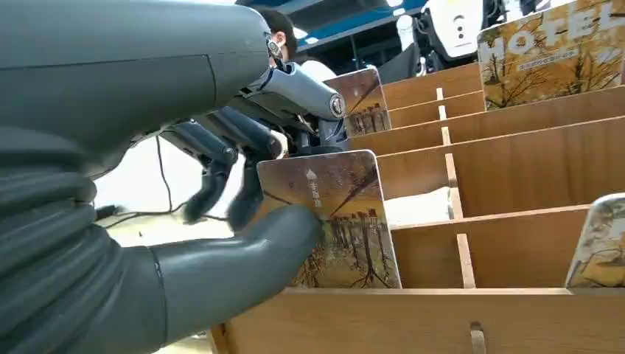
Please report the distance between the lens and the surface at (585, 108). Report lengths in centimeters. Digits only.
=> 15.7
